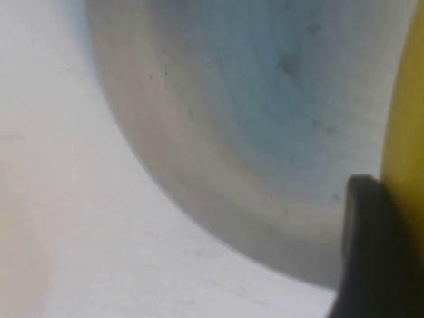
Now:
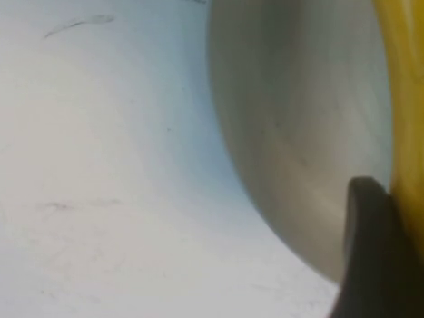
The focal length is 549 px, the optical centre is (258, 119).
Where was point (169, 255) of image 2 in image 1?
[69, 196]
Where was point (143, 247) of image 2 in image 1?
[45, 186]
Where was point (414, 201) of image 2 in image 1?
moved
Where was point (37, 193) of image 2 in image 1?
out of view
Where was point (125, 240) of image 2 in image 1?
[28, 177]
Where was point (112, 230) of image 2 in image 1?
[15, 166]
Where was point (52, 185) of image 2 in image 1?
out of view
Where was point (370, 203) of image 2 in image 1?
on the gripper
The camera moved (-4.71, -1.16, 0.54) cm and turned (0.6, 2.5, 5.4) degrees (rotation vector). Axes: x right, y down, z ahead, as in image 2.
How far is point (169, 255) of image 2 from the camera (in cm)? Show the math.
In image 1: (69, 196)
Lens distortion: small
Without the rotation = (69, 196) rotated by (-0.6, -2.5, -5.4) degrees = (50, 222)
Shift in x = 50 − 169 = -119 px
Pixels from centre = 50 − 258 = -208 px
Depth = (focal length × move right − pixels from centre × move ahead) / shift = (549 × (-4.71) − (-208) × 0.54) / (-119) = (-2585.79 − (-112.32)) / (-119) = -2473.47 / (-119) = 20.8 cm
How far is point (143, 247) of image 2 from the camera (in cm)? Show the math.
In image 1: (45, 186)
Lens distortion: small
Without the rotation = (45, 186) rotated by (-0.6, -2.5, -5.4) degrees = (24, 214)
Shift in x = 24 − 143 = -119 px
Pixels from centre = 24 − 258 = -234 px
Depth = (focal length × move right − pixels from centre × move ahead) / shift = (549 × (-4.71) − (-234) × 0.54) / (-119) = (-2585.79 − (-126.36)) / (-119) = -2459.43 / (-119) = 20.7 cm
